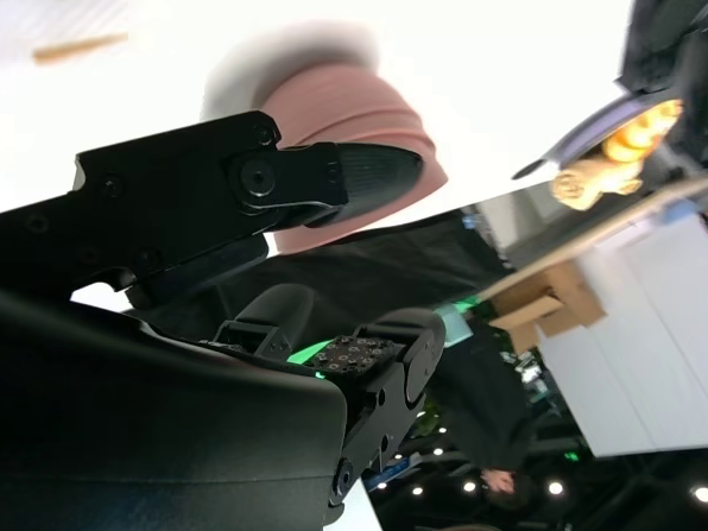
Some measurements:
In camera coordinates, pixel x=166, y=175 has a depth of 81 mm.
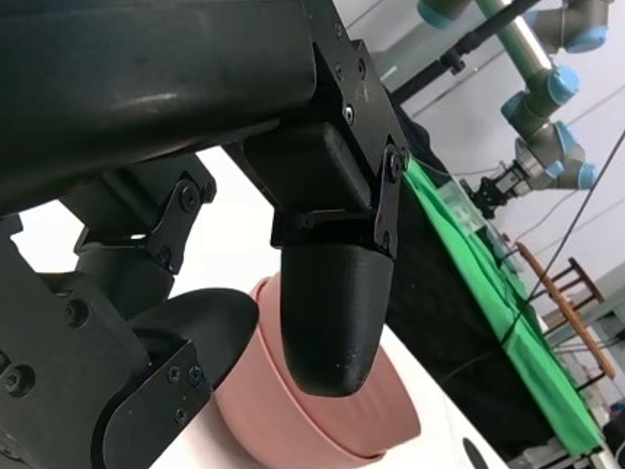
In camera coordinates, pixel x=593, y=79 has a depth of 2453 mm.
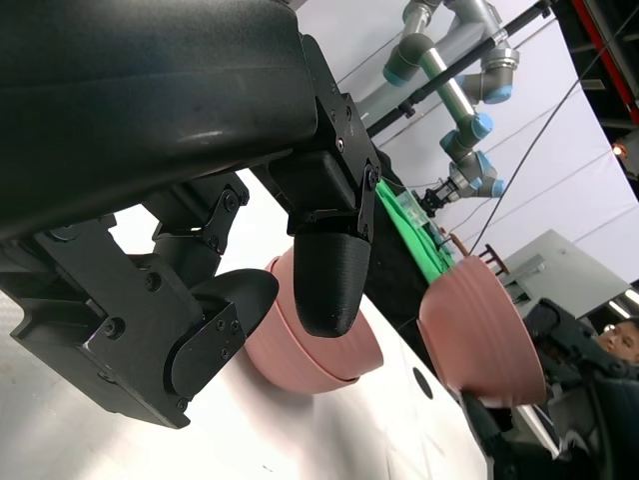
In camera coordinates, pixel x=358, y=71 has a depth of 2716 mm.
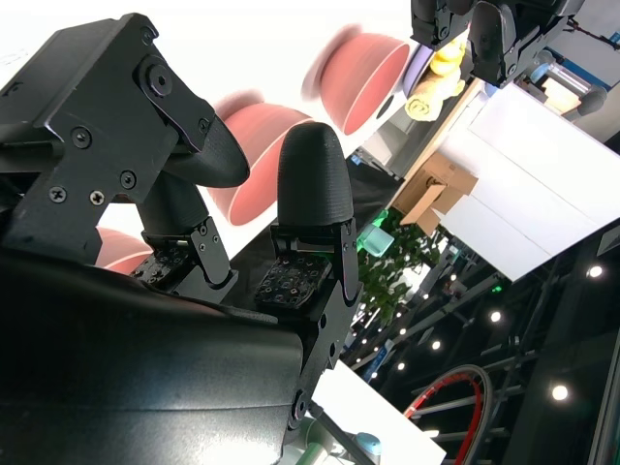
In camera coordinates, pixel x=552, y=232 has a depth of 2368 mm.
